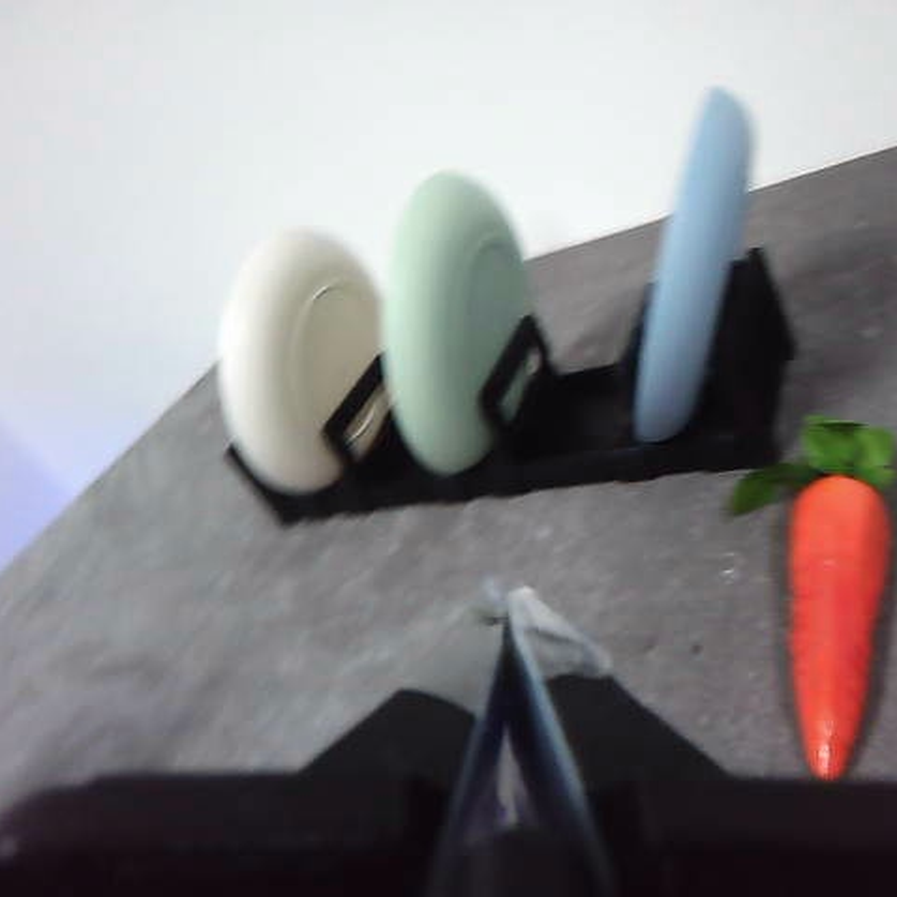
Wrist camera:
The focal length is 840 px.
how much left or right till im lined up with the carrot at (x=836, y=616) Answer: 135 millimeters right
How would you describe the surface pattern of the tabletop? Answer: Mottled grey, resembling stone or concrete
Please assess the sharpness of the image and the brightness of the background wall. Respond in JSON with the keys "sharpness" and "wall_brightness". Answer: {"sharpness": "somewhat blurry", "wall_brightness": "bright"}
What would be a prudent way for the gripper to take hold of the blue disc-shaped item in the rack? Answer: Pinch its exposed upper rim, then lift upwards
